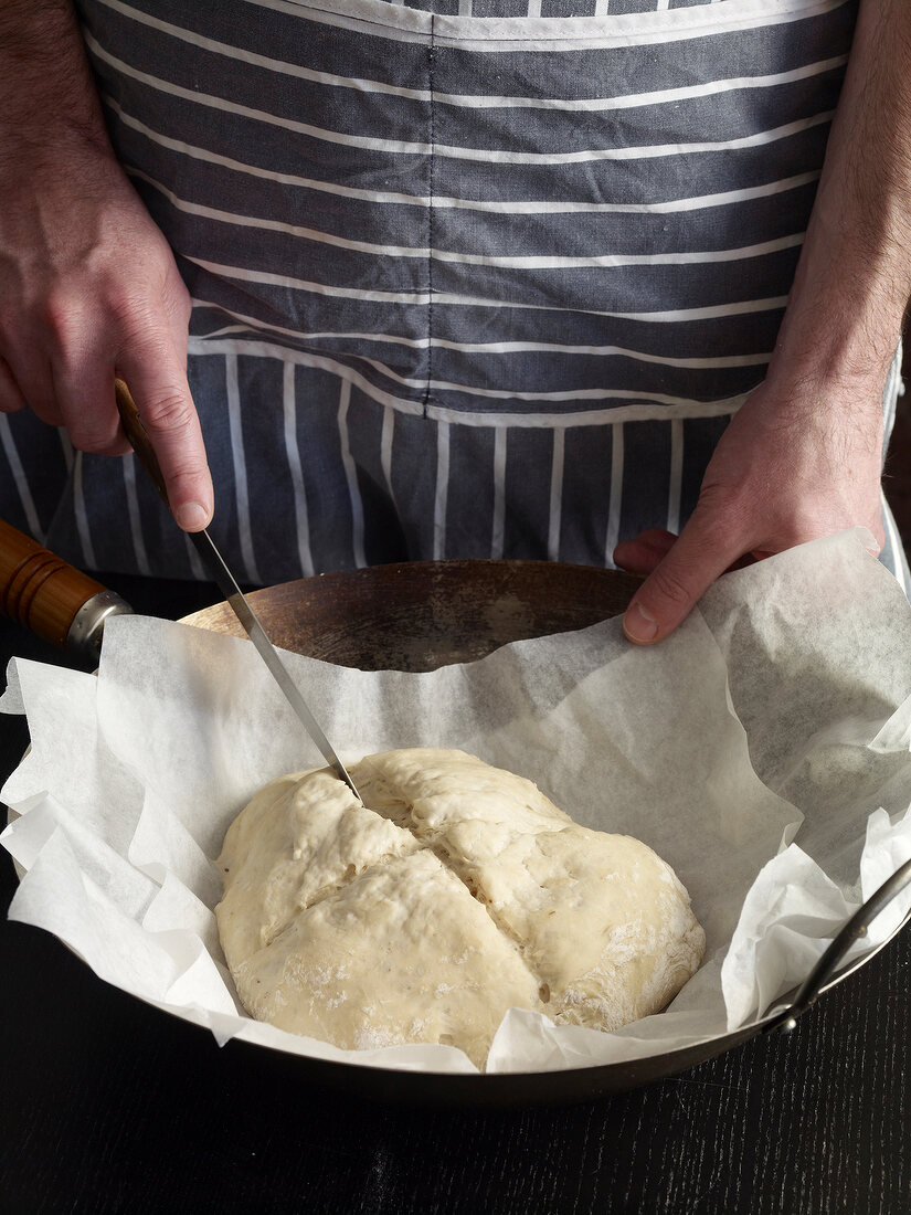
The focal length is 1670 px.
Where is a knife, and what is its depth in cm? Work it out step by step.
Position in the image: (228, 588)
Endpoints: (114, 384), (359, 800)
Span in pixels = √((359 - 114)² + (800 - 384)²) = 483 px
True span ≈ 23.0 cm
Distance from the camera = focal length × true span / span in pixels = 1670 × 23.0 / 483 = 79.5 cm
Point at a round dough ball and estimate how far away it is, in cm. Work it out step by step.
Position in the image: (441, 909)
Endpoints: (226, 887), (703, 934)
Span in pixels = √((703 - 226)² + (934 - 887)²) = 479 px
True span ≈ 21.0 cm
Distance from the camera = focal length × true span / span in pixels = 1670 × 21.0 / 479 = 73.2 cm
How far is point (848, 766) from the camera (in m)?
0.77
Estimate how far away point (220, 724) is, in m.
0.83
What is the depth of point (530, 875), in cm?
74.8
